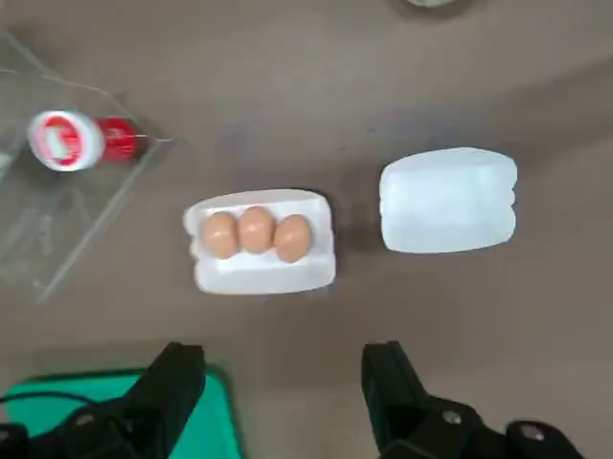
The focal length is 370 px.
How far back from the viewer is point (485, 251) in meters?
0.46

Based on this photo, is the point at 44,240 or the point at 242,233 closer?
the point at 242,233

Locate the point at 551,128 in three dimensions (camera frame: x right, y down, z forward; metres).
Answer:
(0.272, -0.118, 0.412)

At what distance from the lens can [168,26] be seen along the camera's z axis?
0.41 m

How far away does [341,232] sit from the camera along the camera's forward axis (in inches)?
18.18

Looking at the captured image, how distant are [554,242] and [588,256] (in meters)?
0.05

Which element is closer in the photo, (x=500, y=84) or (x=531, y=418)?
(x=500, y=84)

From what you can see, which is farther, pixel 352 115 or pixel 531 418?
pixel 531 418

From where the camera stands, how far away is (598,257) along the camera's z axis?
451mm

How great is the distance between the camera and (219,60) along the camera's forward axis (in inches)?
16.23

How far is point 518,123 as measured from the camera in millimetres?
413

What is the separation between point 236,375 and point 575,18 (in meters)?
0.59

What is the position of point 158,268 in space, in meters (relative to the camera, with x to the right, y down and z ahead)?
(-0.200, 0.046, 0.490)

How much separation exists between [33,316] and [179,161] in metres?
0.32

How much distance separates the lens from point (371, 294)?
0.48 metres

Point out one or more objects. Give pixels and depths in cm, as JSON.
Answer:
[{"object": "white snack box", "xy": [448, 201], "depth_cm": 43.6}, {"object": "egg box", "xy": [260, 240], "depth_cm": 43.5}]

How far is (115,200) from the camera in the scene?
46.6 centimetres

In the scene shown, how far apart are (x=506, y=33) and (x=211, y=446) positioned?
25.97 inches
